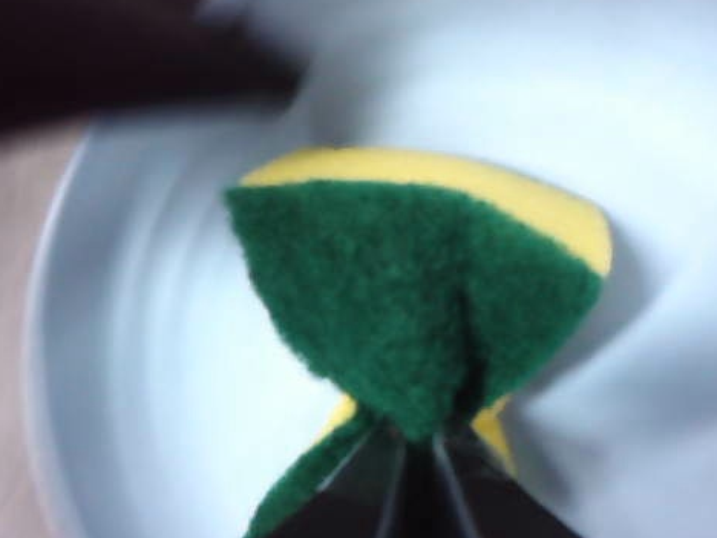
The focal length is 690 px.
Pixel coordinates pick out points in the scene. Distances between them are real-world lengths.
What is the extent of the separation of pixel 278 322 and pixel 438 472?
5.2cm

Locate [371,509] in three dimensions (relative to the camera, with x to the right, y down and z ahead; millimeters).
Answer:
(2, 32, 91)

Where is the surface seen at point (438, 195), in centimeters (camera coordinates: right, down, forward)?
(1.6, -1.5, 13.8)

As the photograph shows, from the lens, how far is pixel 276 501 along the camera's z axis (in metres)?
0.136

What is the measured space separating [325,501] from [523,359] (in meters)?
0.056

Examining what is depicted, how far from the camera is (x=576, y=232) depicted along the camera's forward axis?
6.78 inches

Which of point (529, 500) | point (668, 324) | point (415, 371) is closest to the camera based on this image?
point (529, 500)

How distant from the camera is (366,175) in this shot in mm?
187

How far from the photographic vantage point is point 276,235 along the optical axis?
14.7 centimetres

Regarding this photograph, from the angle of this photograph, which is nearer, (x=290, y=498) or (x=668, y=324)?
(x=290, y=498)

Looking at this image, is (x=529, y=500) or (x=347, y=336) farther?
(x=347, y=336)

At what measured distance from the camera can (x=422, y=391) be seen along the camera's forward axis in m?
0.122

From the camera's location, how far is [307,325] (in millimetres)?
139

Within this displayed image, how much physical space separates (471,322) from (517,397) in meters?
0.075

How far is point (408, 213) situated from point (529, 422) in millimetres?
90

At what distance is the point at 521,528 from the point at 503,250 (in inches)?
2.56

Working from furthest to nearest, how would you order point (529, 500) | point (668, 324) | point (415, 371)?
point (668, 324) > point (415, 371) > point (529, 500)

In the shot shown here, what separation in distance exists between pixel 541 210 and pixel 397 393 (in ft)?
0.254

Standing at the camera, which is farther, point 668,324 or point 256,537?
point 668,324

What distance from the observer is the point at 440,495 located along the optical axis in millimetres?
104

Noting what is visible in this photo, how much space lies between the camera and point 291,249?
0.473ft

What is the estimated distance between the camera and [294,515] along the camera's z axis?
0.090 m

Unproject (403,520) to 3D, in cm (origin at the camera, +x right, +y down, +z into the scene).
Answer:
(0.7, 4.1, 11.1)
